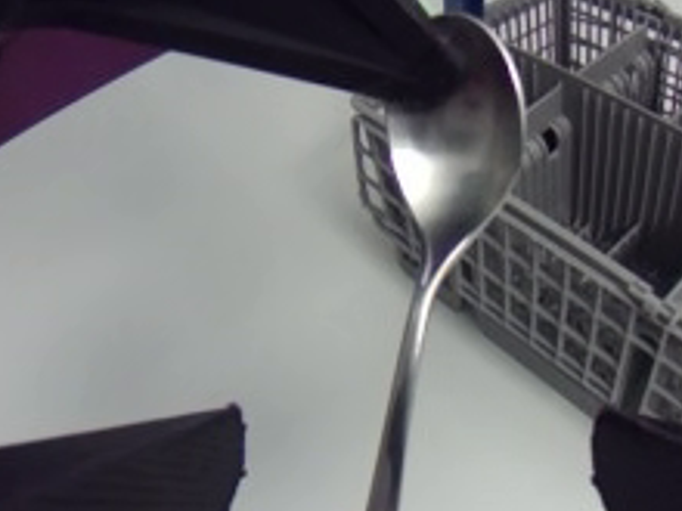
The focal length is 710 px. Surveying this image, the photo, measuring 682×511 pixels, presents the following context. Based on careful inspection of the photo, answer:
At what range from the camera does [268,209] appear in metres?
0.441

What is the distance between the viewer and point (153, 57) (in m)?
0.594

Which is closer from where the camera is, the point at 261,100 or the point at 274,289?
the point at 274,289

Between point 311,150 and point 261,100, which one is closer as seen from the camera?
point 311,150

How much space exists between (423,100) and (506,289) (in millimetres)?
169

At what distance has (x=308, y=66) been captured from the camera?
125 mm

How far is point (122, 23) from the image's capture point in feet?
0.387

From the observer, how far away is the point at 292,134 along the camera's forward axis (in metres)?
0.482

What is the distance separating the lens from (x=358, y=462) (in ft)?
1.052

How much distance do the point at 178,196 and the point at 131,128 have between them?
4.10 inches

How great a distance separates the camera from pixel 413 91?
130mm

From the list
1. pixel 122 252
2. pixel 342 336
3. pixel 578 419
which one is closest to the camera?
pixel 578 419

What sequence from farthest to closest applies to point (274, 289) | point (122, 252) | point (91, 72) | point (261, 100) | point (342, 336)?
point (91, 72) > point (261, 100) > point (122, 252) > point (274, 289) > point (342, 336)

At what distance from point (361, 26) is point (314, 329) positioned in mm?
265

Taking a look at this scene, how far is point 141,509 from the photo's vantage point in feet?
0.252

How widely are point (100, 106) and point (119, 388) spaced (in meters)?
0.282

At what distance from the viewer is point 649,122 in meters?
0.260

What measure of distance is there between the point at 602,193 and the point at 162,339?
25.1 centimetres

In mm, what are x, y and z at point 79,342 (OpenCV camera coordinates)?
(-159, 52, 405)

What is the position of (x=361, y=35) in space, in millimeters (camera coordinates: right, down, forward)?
(3, -40, 124)

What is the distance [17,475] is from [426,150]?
9.5 centimetres

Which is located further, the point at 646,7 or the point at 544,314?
the point at 646,7

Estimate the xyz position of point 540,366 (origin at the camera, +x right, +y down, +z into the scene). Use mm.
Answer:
(92, 52, 315)
